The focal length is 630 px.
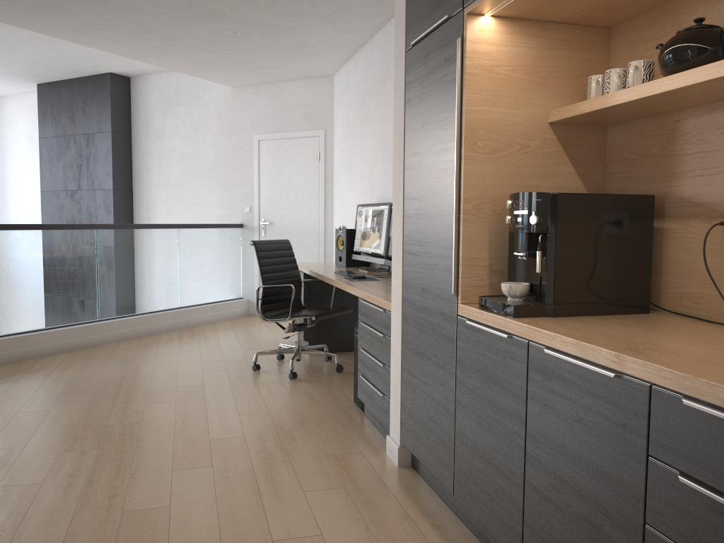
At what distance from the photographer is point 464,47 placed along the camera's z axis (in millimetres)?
2210

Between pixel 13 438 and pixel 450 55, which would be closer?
pixel 450 55

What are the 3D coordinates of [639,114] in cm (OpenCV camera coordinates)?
(94, -53, 212)

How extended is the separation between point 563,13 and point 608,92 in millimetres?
340

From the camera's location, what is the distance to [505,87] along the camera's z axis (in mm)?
2255

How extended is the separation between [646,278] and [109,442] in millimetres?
2668

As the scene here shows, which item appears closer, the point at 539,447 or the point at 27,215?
the point at 539,447

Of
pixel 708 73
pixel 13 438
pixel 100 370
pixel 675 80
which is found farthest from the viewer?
pixel 100 370

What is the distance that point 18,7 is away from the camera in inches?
182

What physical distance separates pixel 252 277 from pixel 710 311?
602 centimetres

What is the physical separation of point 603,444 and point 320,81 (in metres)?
5.95

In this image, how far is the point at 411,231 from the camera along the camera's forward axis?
276cm

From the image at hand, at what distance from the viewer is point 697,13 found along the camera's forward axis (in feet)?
6.42

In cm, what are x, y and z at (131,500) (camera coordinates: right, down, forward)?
(-94, 94, 256)

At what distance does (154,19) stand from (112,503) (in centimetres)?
379

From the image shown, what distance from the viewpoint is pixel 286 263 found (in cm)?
498

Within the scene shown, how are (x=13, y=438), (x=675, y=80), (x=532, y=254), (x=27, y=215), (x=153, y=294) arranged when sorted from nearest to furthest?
(x=675, y=80)
(x=532, y=254)
(x=13, y=438)
(x=153, y=294)
(x=27, y=215)

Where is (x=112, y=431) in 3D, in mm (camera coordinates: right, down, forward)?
(-1348, 866, 3392)

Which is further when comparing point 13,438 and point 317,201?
point 317,201

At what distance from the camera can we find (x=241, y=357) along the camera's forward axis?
524 cm

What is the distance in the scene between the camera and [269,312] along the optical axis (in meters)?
4.72

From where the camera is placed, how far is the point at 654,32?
7.01 ft

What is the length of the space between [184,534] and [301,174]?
16.9ft
